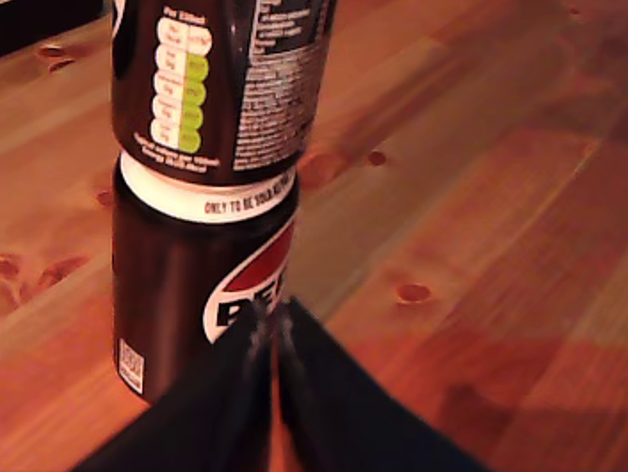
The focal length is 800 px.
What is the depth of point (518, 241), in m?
0.41
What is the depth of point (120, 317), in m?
0.30
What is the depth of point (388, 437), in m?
0.07
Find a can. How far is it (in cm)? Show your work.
Location: (200, 253)
Edge pixels: (114, 275), (279, 292)
Size in pixels = √((279 − 114)² + (292 − 275)²) = 166 px
Physical size ≈ 5.8 cm
Depth = focal length × physical size ÷ size in pixels = 800 × 5.8 ÷ 166 = 28.0 cm
